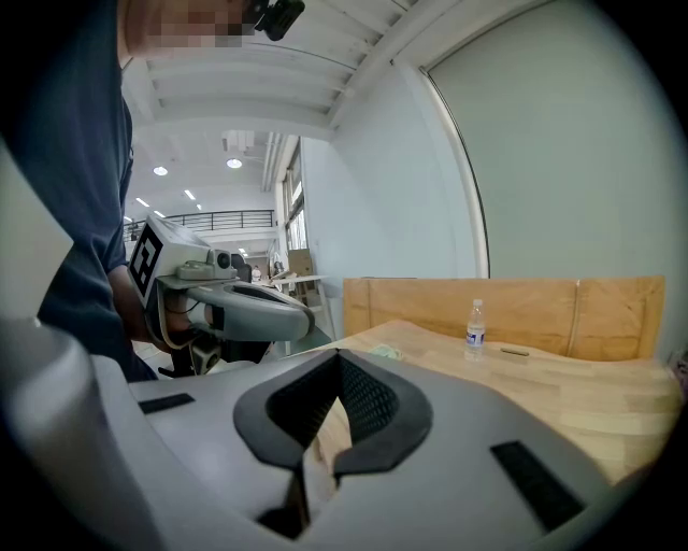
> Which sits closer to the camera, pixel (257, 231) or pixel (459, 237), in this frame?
pixel (459, 237)
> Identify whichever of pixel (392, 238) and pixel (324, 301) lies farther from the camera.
pixel (324, 301)
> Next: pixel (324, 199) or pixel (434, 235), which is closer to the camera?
pixel (434, 235)
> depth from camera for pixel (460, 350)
21.9 in
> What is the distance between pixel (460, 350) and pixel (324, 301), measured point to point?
53.7 in
